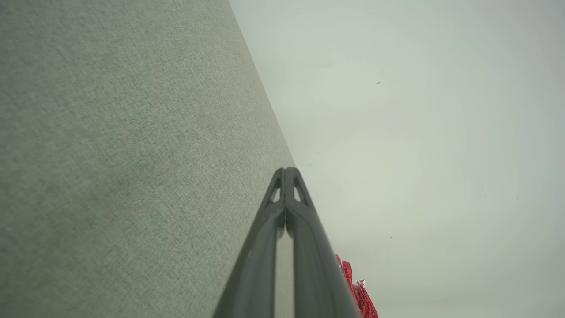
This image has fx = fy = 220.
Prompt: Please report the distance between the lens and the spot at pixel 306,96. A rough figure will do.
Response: ~59 cm

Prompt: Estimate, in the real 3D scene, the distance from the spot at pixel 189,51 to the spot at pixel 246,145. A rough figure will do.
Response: ~14 cm

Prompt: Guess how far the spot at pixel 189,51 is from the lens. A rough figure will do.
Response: ~24 cm

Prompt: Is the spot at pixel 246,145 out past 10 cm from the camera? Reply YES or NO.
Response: YES

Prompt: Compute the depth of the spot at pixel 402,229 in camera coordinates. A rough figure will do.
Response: ~78 cm

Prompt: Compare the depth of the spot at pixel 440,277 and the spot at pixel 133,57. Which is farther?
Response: the spot at pixel 440,277

